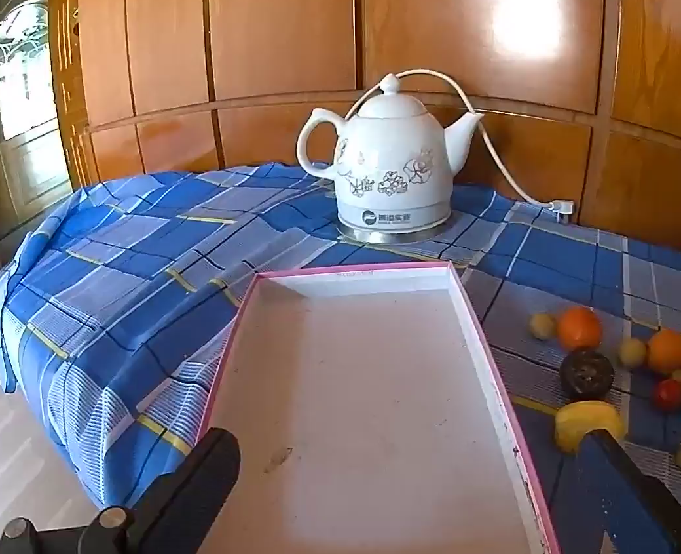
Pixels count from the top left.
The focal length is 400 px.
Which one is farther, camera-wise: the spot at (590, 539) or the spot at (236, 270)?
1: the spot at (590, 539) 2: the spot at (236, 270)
2
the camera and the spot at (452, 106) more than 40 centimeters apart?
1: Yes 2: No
1
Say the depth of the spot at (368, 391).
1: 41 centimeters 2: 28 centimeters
2
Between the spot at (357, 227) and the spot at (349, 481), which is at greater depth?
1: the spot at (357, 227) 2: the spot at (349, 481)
1
